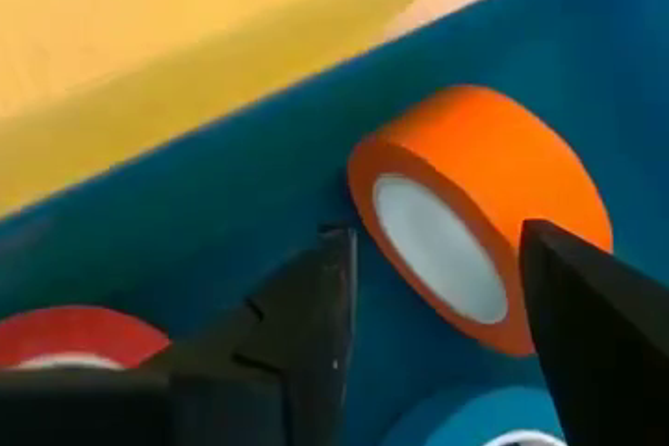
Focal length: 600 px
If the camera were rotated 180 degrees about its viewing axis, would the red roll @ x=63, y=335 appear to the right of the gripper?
yes
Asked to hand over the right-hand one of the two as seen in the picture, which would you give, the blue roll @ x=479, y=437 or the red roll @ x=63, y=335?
the blue roll
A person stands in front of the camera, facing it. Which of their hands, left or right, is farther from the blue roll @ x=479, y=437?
right
